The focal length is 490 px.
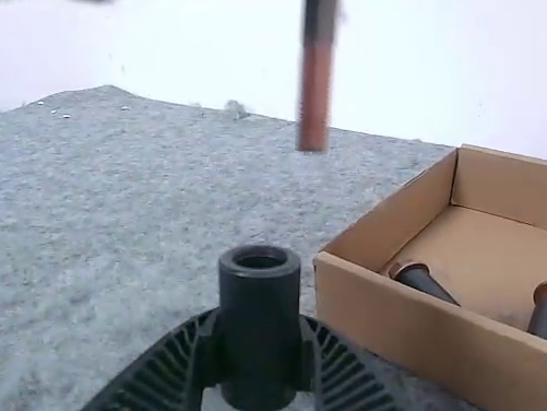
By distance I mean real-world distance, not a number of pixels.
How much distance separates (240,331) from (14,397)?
0.447 feet

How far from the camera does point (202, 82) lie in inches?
22.56

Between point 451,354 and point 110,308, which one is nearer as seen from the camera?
point 451,354

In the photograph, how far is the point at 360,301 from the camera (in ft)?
0.662

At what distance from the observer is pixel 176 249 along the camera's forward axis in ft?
0.975

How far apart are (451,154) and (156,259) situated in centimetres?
18.7

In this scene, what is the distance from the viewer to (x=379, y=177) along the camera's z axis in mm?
382

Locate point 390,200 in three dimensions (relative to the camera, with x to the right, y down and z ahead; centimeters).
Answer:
(6.1, -0.3, 25.4)

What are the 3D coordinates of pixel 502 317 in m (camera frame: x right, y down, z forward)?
(0.106, 0.052, 0.224)

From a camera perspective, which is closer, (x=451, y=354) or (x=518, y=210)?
(x=451, y=354)

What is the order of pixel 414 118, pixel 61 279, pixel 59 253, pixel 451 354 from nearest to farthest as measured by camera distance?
pixel 451 354 → pixel 61 279 → pixel 59 253 → pixel 414 118

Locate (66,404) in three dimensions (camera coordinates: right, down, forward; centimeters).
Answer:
(-8.0, 7.7, 19.1)

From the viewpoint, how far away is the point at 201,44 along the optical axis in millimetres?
551

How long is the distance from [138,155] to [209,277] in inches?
8.79

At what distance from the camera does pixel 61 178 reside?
413 millimetres

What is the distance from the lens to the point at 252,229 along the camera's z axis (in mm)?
318

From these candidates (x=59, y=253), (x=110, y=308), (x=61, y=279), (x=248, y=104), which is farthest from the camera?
(x=248, y=104)

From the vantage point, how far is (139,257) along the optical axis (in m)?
0.292

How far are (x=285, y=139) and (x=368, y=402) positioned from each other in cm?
39.9

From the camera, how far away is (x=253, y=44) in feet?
1.681

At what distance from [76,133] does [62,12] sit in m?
0.228

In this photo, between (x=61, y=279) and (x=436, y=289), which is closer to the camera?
(x=436, y=289)

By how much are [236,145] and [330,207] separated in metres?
0.155
